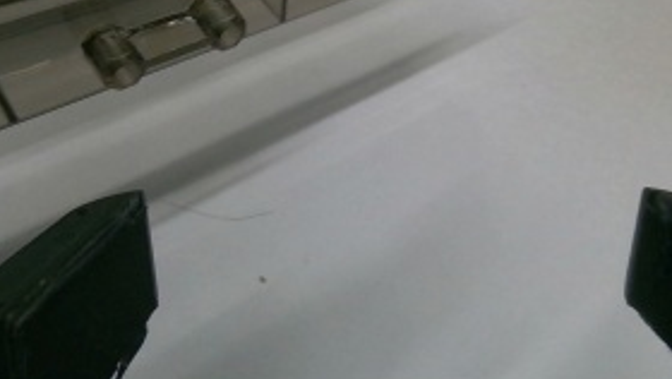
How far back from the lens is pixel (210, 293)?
13.7 cm.
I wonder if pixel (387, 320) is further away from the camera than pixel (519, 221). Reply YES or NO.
NO.
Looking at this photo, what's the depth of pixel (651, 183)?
17.4 cm.
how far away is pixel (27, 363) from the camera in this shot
6.0 cm.
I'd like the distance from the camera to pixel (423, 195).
16.1 cm.
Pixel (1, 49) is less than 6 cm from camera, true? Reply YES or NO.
NO.
